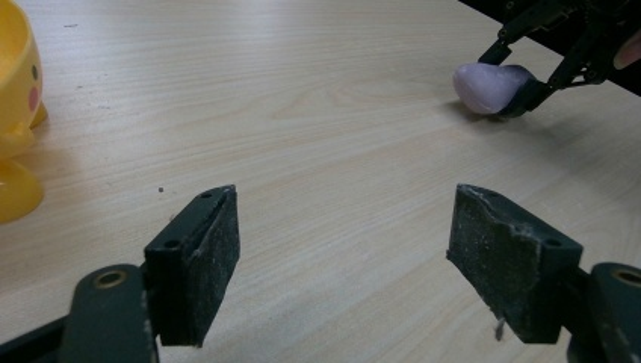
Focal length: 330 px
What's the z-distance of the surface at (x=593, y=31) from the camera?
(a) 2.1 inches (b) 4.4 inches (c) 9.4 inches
(c) 9.4 inches
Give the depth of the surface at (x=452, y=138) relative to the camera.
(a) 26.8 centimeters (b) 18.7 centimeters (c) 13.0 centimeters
(a) 26.8 centimeters
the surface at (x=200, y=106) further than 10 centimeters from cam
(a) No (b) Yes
(b) Yes
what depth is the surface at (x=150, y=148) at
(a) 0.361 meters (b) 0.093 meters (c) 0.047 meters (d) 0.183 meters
(d) 0.183 meters
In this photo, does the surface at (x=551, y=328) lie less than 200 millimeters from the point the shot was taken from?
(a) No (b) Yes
(b) Yes
